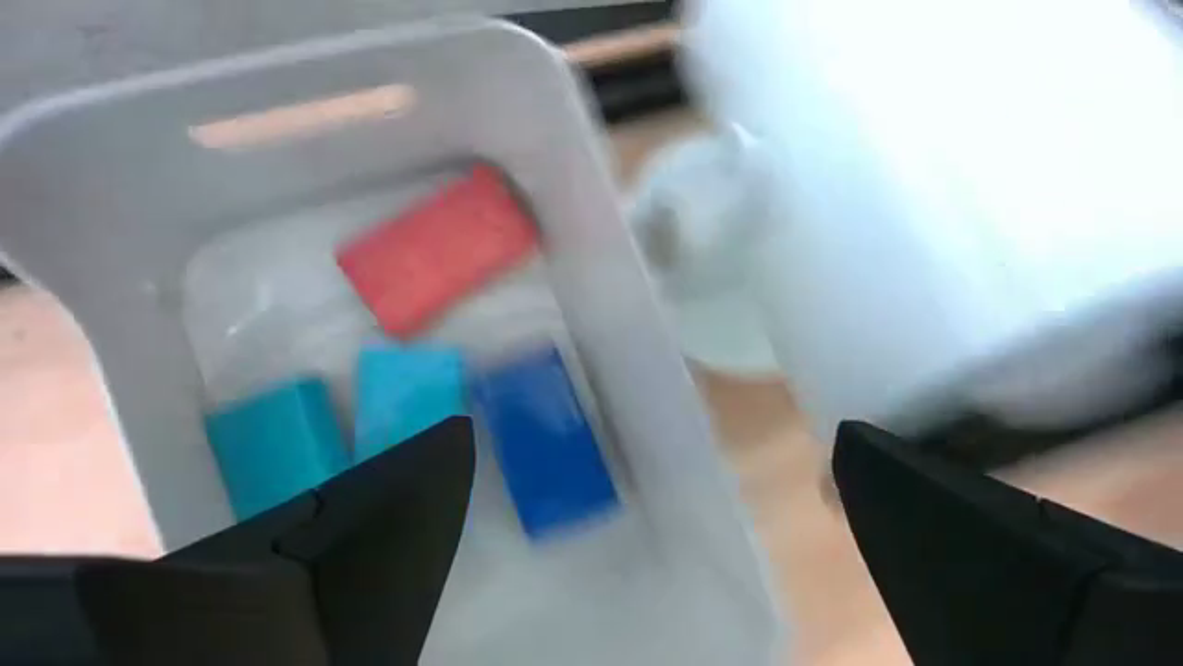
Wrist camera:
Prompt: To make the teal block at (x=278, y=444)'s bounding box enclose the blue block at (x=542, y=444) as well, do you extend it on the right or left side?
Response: right

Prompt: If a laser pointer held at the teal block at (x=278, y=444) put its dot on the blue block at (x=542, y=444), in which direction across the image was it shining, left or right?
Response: right

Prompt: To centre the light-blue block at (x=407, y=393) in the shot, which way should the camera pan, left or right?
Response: left

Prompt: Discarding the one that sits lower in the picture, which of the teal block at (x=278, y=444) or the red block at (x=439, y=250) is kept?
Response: the red block

